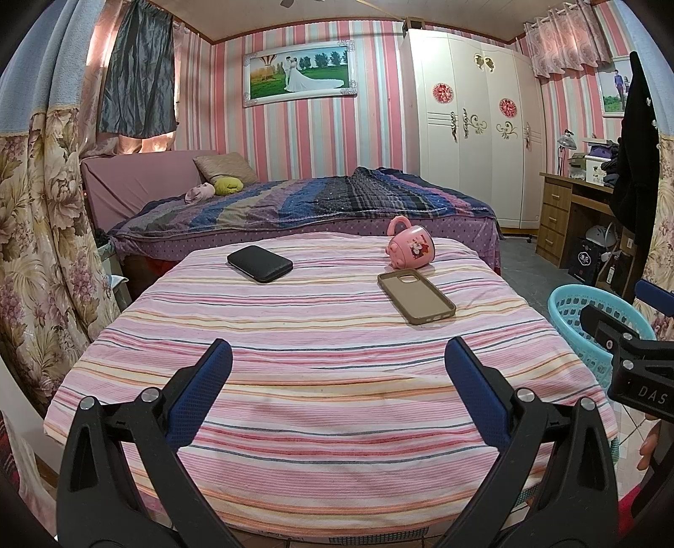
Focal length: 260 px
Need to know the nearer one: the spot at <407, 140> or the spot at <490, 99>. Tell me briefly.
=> The spot at <490, 99>.
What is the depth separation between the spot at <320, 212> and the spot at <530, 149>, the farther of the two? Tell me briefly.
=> Approximately 0.914 m.
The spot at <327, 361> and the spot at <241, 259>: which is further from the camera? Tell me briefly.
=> The spot at <241, 259> is farther.
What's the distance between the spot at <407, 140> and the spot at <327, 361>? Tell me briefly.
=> roughly 2.952 m
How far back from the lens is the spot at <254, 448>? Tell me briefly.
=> Looks like 0.169 m.
